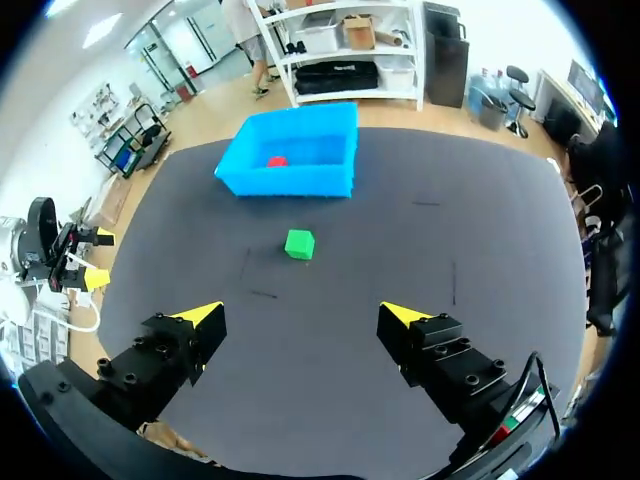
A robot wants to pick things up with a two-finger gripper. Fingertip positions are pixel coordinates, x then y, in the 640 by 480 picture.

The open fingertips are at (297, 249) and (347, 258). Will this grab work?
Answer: No

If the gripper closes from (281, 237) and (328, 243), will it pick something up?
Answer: Yes

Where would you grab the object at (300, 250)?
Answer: [[277, 245], [330, 245]]

